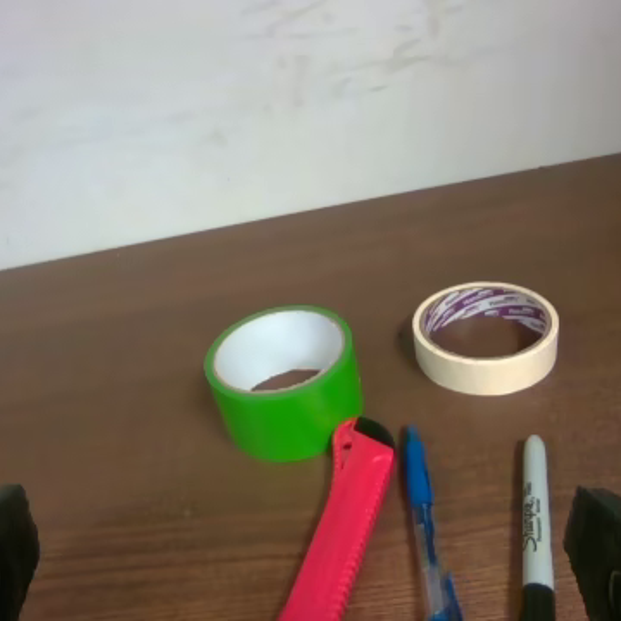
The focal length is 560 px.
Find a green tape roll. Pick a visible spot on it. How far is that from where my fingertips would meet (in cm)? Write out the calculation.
Where the fingertips would meet: pixel (304, 514), depth ≈ 9.5 cm
Green tape roll: pixel (285, 338), depth ≈ 38.0 cm
Ahead = object depth - fingertip depth = 38.0 - 9.5 = 28.5 cm
Right of the fingertips ≈ -1.3 cm
Down from the fingertips ≈ -1.4 cm
Total distance = √(ahead² + right² + down²) = √(28.5² + (-1.3)² + (-1.4)²) = 28.6 cm
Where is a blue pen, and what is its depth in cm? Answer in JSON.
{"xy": [435, 585], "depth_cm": 24.6}
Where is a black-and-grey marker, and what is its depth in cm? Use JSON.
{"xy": [539, 594], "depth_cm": 22.8}
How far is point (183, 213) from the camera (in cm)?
62.5
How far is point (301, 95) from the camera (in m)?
0.56
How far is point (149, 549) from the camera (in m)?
0.29
